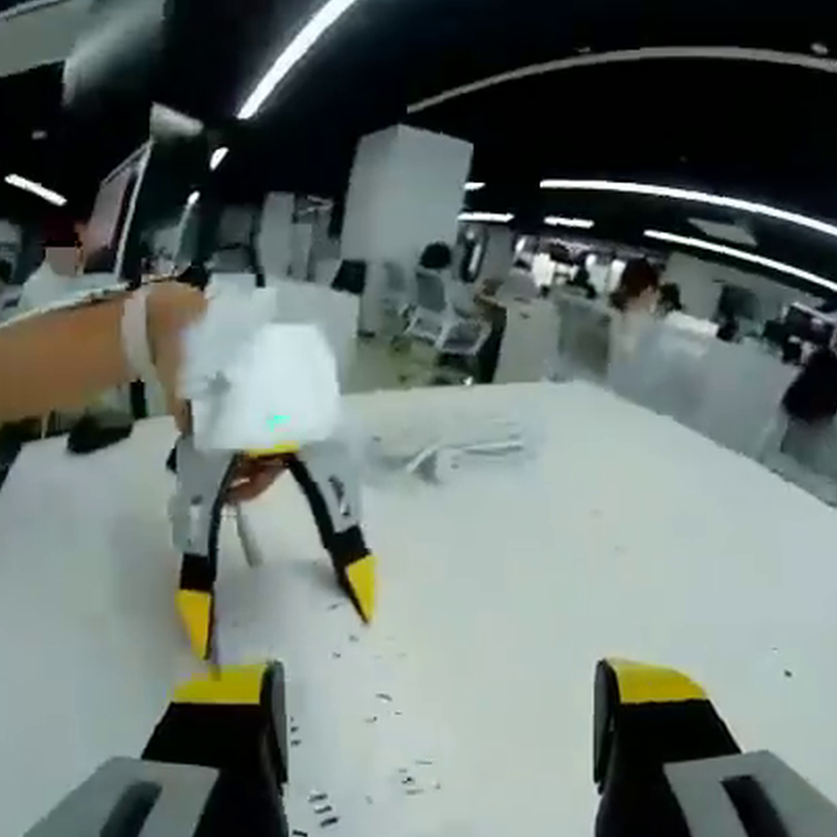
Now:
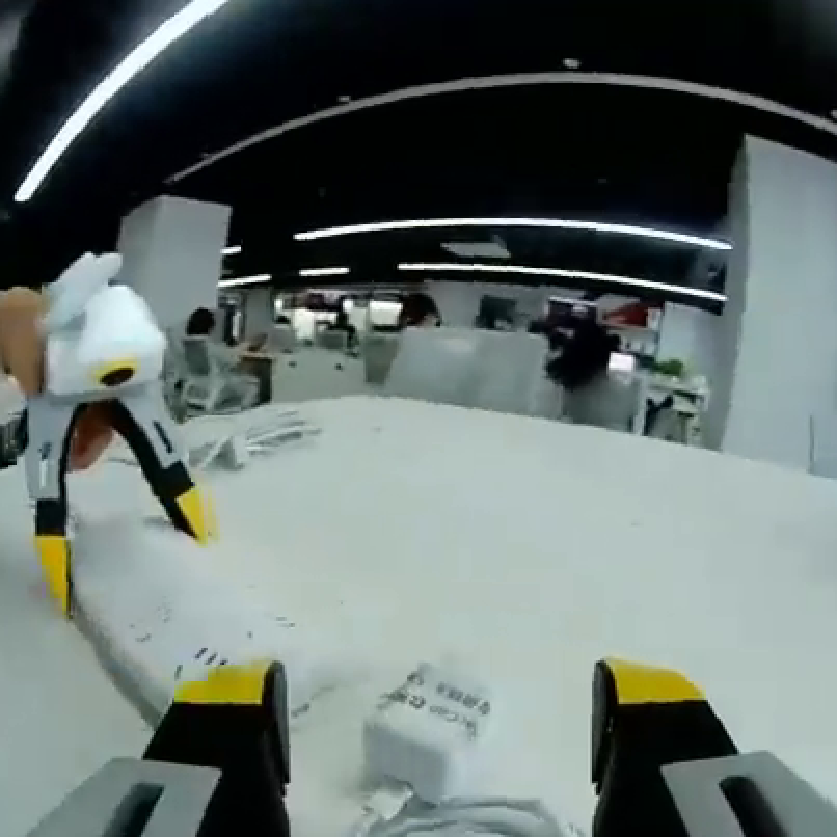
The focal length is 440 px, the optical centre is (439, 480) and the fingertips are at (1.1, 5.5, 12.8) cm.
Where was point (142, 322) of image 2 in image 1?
[307, 388]
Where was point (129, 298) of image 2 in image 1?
[298, 344]
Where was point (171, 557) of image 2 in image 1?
[320, 649]
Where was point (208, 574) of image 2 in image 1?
[353, 685]
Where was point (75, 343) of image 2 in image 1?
[219, 412]
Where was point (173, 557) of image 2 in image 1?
[322, 650]
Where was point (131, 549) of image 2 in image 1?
[283, 621]
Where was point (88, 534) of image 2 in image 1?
[244, 578]
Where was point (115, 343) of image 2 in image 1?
[268, 421]
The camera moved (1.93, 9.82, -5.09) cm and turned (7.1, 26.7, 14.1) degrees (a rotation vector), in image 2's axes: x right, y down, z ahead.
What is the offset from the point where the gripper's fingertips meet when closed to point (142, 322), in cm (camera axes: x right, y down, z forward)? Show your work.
Match in image 1: (307, 388)
Lens distortion: too large to triangulate
Depth by eye ≈ 19.8 cm
Right of the camera ≈ -17.0 cm
Down from the camera ≈ -9.0 cm
Offset = (right, down, depth) - fingertips = (-17.0, -9.0, 19.8) - (1.1, 5.5, 12.8) = (-18.1, -14.5, 7.0) cm
Between the fingers? no
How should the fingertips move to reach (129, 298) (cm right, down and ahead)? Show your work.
Match in image 1: (298, 344)
Lens distortion: too large to triangulate
Depth by eye ≈ 19.4 cm
Right of the camera ≈ -18.2 cm
Down from the camera ≈ -10.7 cm
Offset = (right, down, depth) - fingertips = (-18.2, -10.7, 19.4) - (1.1, 5.5, 12.8) = (-19.3, -16.2, 6.6) cm
Between the fingers? no
